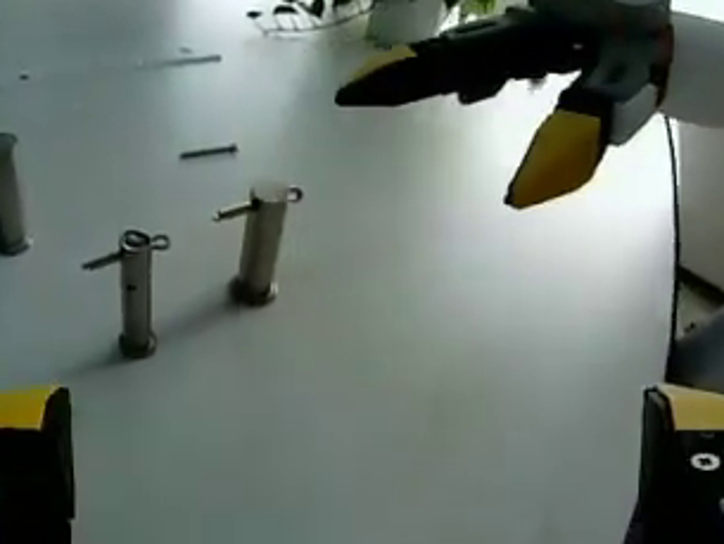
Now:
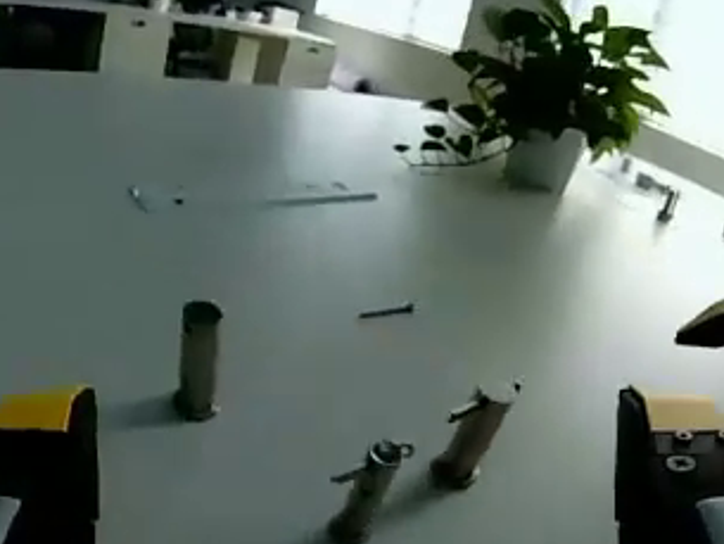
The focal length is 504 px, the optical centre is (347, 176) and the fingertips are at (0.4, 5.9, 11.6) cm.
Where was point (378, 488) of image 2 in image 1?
[140, 281]
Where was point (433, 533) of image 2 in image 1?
[224, 344]
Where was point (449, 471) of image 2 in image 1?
[246, 288]
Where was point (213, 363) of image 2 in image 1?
[17, 192]
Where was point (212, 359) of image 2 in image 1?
[15, 188]
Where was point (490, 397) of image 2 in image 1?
[263, 199]
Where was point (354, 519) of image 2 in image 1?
[135, 327]
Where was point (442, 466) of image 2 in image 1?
[239, 284]
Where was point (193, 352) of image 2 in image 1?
out of view
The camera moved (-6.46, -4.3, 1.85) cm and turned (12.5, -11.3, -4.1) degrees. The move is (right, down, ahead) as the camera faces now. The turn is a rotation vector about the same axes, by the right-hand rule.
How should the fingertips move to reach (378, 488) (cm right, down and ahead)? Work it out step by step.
In image 1: (140, 281)
Lens distortion: too large to triangulate
Depth ≈ 17.0 cm
Right of the camera ≈ 1.2 cm
Down from the camera ≈ 12.2 cm
Offset = (right, down, depth) - fingertips = (1.2, 12.2, 17.0) - (0.4, 5.9, 11.6) = (0.8, 6.3, 5.4) cm
Is that point where the fingertips would close? no
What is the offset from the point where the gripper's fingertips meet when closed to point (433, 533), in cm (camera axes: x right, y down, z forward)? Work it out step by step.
In image 1: (224, 344)
Lens distortion: too large to triangulate
Depth ≈ 19.6 cm
Right of the camera ≈ 4.2 cm
Down from the camera ≈ 17.3 cm
Offset = (right, down, depth) - fingertips = (4.2, 17.3, 19.6) - (0.4, 5.9, 11.6) = (3.8, 11.4, 8.0) cm
Is that point where the fingertips would close? no
